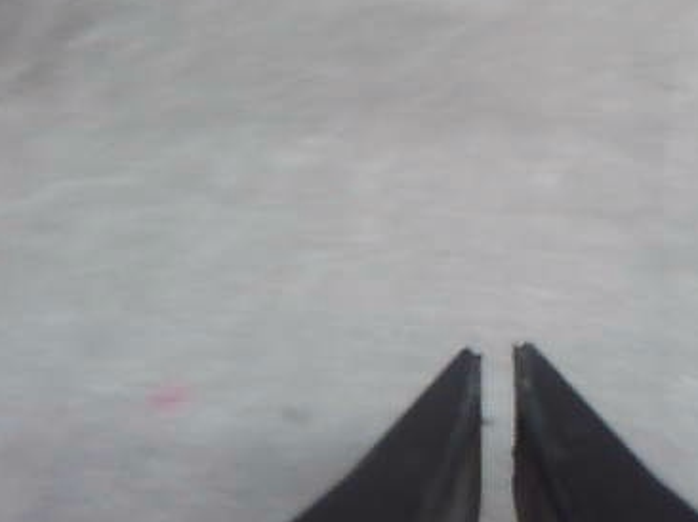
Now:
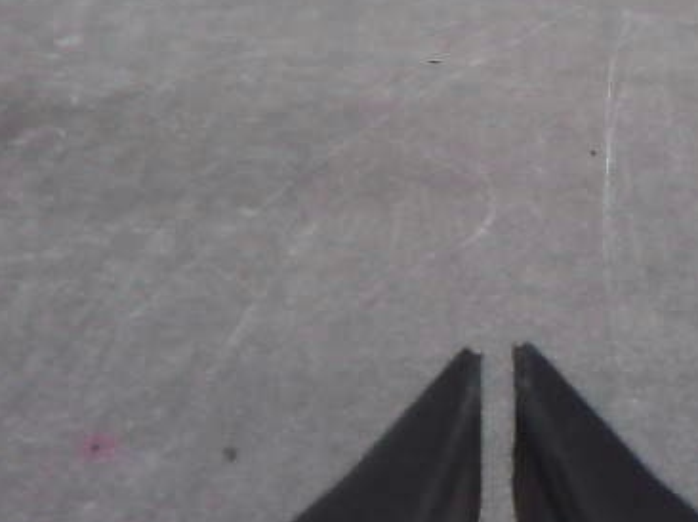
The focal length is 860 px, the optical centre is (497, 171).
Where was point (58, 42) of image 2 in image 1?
out of view
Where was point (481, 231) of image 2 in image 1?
[547, 177]
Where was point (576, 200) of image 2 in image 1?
[648, 145]
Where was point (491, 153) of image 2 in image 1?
[562, 81]
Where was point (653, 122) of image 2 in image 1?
out of view
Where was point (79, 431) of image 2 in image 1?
[150, 380]
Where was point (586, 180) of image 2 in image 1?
[660, 120]
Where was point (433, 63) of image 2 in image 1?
out of view
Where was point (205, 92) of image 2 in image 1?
out of view
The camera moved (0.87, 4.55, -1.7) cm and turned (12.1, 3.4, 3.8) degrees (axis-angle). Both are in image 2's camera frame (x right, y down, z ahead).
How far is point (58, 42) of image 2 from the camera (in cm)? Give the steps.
Same point in image 1: out of view, so can't triangulate
Estimated depth ~ 44.1 cm
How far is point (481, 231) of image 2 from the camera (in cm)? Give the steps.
Same point in image 1: (547, 177)
Lens distortion: small
With the camera's turn undone = (547, 177) rotated by (-12.1, -3.4, -3.8) degrees = (503, 360)
Shift in y = 360 - 231 = 129 px
Pixels from centre = 360 - 171 = 189 px
Depth = (focal length * move down - pixels from centre * move ahead) / shift = (860 * 4.55 - 189 * (-1.7)) / 129 = (3913 - (-321.3)) / 129 = 4234.3 / 129 = 32.8 cm
